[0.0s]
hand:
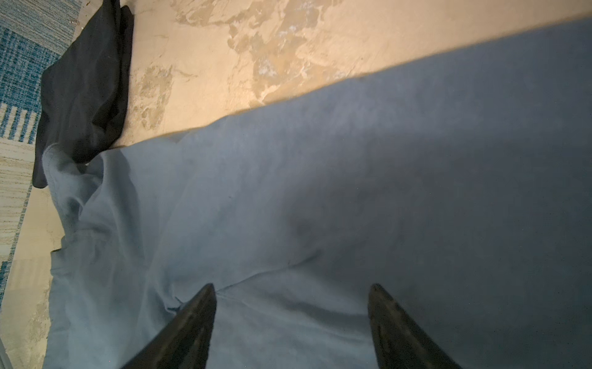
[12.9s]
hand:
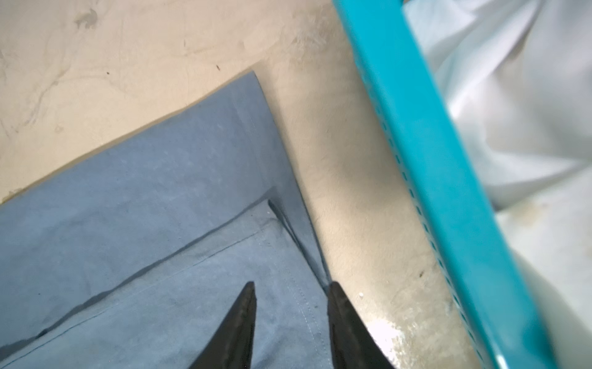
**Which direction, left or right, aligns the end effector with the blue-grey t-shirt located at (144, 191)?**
left

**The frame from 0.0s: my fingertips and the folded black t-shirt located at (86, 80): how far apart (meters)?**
~0.416 m

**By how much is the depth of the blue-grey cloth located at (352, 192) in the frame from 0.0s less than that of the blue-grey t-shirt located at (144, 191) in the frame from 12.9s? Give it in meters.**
0.035 m

